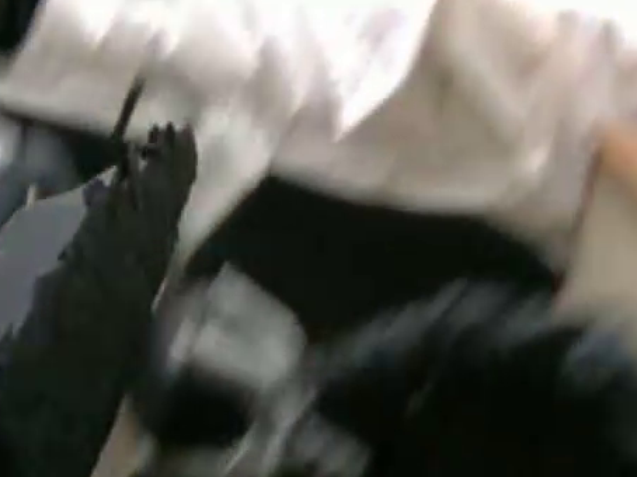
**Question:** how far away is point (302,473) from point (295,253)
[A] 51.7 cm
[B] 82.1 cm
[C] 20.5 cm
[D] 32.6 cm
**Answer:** A

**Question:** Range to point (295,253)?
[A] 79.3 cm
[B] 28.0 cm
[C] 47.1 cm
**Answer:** A

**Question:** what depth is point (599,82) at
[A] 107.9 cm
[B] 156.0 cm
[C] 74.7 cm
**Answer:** C

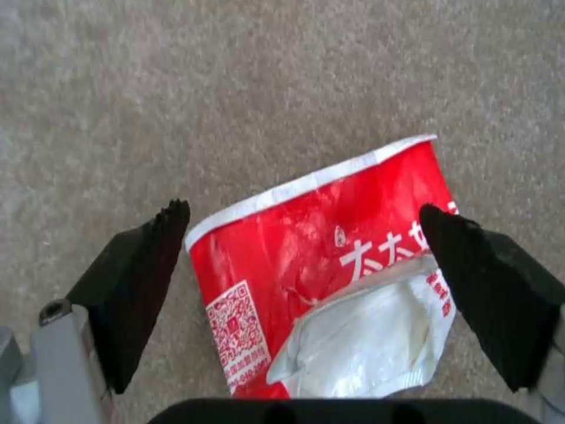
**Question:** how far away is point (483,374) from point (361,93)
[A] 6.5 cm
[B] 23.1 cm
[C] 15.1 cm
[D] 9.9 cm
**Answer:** C

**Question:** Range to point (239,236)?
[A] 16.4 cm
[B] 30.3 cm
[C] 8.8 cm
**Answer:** A

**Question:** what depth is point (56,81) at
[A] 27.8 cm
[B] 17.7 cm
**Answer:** B

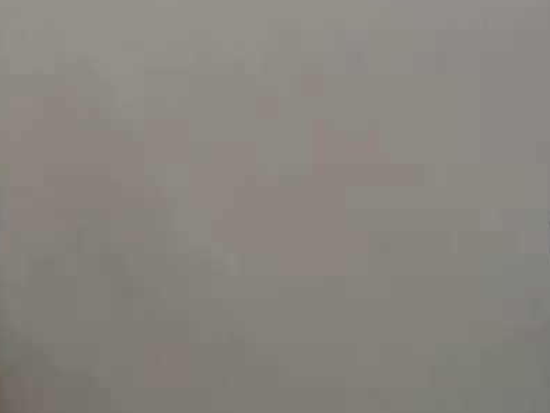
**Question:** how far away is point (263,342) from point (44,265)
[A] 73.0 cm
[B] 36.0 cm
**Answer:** B

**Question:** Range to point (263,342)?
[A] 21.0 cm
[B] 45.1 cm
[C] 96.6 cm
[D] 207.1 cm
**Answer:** C

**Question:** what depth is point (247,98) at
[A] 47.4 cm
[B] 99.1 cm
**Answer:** B

